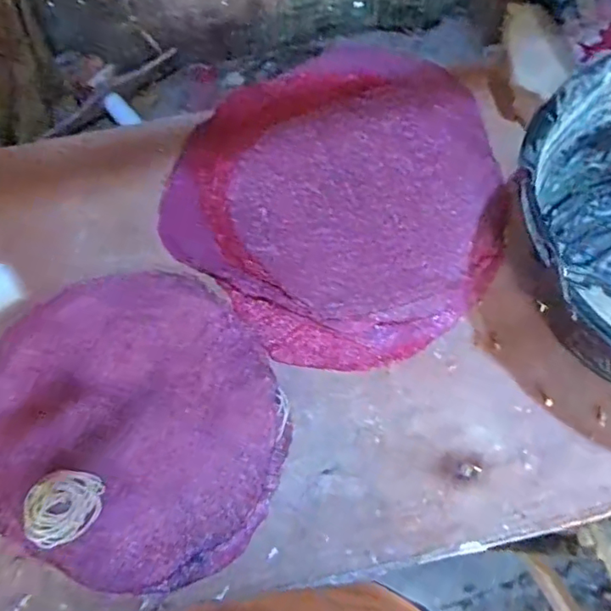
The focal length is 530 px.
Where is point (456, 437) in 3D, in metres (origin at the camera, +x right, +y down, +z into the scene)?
(0.167, 0.147, 0.592)

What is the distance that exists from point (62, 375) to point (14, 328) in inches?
3.60

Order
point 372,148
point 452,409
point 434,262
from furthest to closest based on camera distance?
point 372,148
point 434,262
point 452,409

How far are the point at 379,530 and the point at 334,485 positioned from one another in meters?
0.06

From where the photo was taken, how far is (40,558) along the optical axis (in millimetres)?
554

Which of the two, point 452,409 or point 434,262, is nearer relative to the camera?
point 452,409

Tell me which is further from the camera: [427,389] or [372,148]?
[372,148]

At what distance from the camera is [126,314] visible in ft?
2.17

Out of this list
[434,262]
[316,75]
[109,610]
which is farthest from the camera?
[316,75]

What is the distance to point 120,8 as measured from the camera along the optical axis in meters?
0.84

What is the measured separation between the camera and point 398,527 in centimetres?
55.6

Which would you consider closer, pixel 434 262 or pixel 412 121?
pixel 434 262

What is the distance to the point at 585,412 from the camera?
1.965ft

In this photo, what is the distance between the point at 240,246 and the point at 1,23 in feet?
1.50

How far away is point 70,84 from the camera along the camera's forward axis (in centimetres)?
85.5

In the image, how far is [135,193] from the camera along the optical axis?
0.74 meters

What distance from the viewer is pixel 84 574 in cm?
54.3

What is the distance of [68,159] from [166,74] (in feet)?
0.91

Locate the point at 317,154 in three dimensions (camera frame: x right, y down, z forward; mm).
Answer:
(17, -211, 746)

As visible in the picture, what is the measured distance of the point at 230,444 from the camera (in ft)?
1.95

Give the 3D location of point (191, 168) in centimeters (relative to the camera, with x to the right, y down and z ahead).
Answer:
(-15.9, -19.1, 74.4)

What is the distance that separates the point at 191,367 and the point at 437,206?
1.237 feet

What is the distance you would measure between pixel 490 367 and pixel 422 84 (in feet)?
1.46
